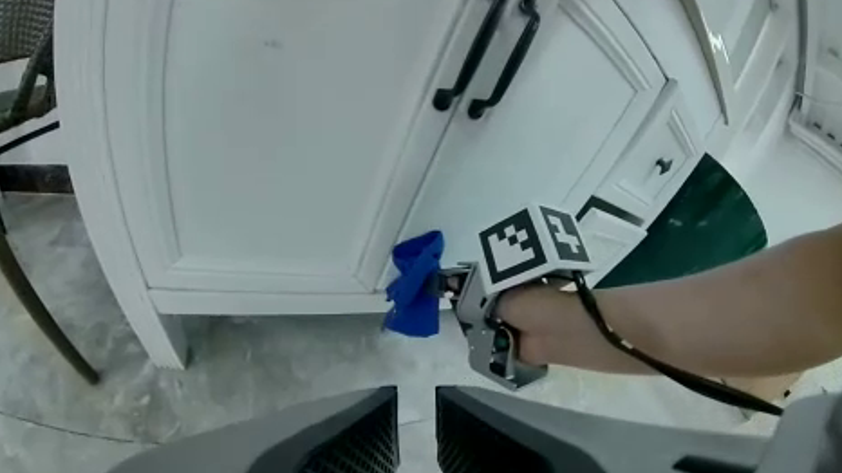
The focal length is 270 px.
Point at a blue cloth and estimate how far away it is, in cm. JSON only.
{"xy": [412, 295], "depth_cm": 33.4}
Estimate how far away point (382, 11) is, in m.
0.16
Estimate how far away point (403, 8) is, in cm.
16.5
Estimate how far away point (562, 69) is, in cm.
23.6
